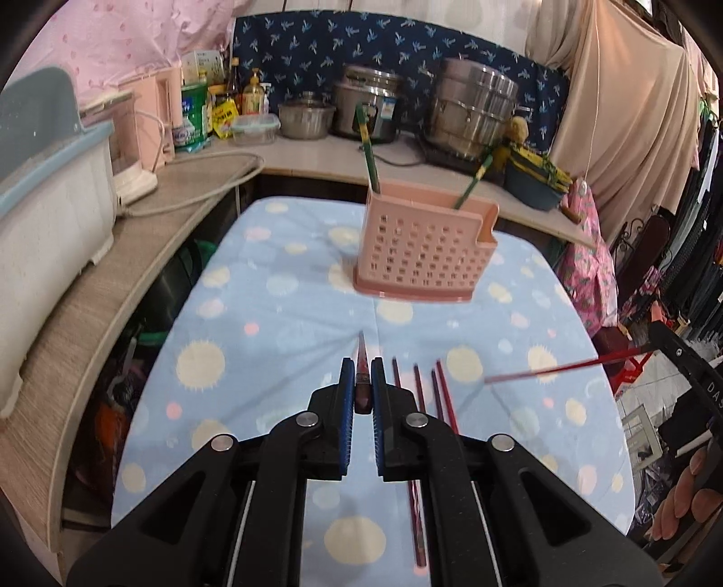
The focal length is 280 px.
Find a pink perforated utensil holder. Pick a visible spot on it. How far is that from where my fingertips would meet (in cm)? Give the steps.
Where the fingertips would meet: at (361, 365), depth: about 13.1 cm
Pink perforated utensil holder: at (423, 249), depth: about 33.7 cm
Ahead = object depth - fingertip depth = 33.7 - 13.1 = 20.6 cm
Right of the fingertips: about 7.6 cm
Down from the fingertips: about -8.9 cm
Straight-line distance = sqrt(ahead^2 + right^2 + down^2) = sqrt(20.6^2 + 7.6^2 + (-8.9)^2) = 23.7 cm
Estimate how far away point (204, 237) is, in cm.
65.3
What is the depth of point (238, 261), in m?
0.394
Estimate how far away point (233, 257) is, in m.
0.399
